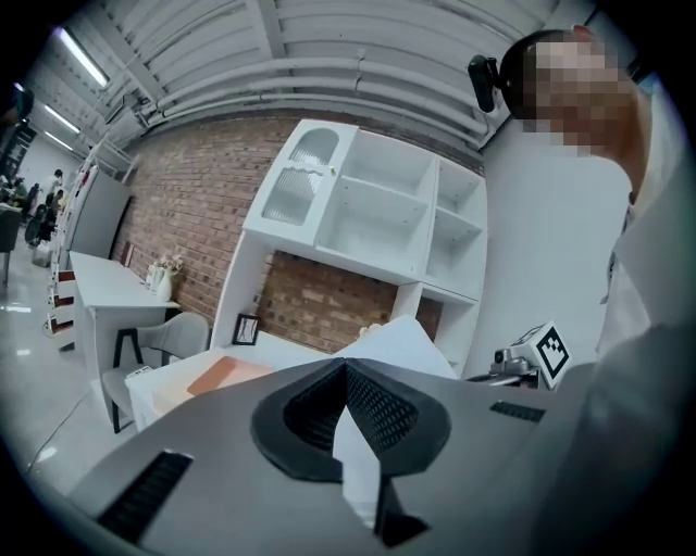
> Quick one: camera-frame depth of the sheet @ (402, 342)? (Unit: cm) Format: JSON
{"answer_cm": 19.9}
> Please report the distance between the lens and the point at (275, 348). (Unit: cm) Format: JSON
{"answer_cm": 74.8}
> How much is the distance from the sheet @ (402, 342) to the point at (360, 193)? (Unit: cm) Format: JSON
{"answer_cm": 66.8}
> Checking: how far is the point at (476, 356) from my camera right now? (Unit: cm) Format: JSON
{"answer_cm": 78.5}
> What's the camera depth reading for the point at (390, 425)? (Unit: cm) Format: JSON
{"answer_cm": 6.1}
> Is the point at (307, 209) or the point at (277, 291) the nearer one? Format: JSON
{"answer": "point at (307, 209)"}
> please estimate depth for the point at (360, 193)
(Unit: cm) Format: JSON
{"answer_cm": 68.2}
